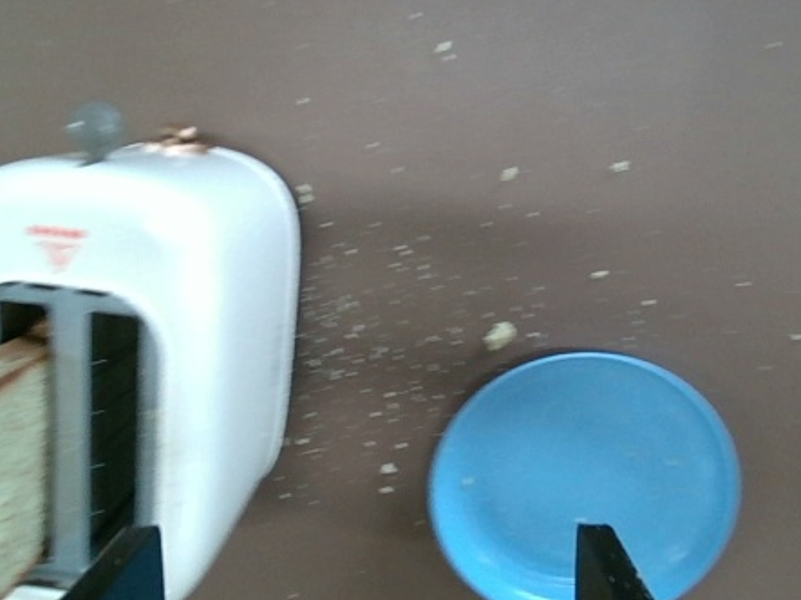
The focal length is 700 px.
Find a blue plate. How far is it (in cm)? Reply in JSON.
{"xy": [581, 438], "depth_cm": 46.8}
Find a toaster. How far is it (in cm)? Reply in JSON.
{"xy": [150, 250], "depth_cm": 29.2}
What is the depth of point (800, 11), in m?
0.411
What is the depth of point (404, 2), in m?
0.420
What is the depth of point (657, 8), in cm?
41.4
